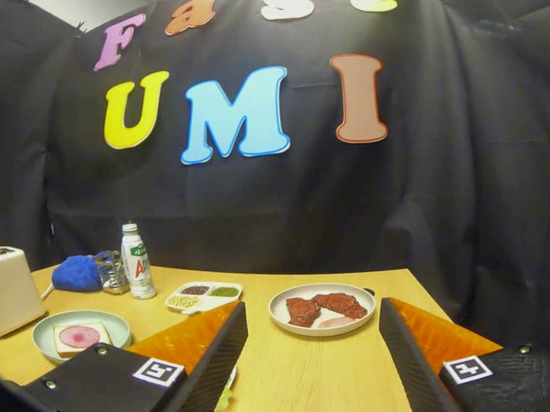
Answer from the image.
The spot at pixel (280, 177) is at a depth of 66 cm.
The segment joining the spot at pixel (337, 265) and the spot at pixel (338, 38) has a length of 66 cm.
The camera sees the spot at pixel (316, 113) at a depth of 61 cm.
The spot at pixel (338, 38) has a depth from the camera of 56 cm.
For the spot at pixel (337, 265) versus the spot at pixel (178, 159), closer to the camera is the spot at pixel (337, 265).
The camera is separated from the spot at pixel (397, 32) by 51 cm.
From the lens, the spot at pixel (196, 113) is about 72 cm away.
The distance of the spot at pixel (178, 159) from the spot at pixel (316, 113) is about 41 cm.
